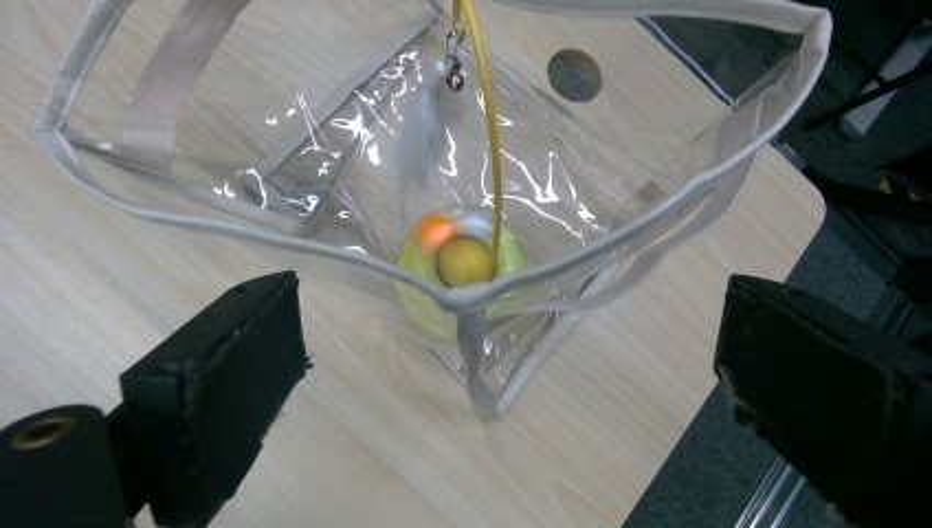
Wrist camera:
The toy lies at roughly 0.30 m from the camera.
Edge to edge, the small grey round disc spans 0.05 m.
The segment joining the grey feather at (414,150) and the toy at (462,265) has a length of 0.11 m.
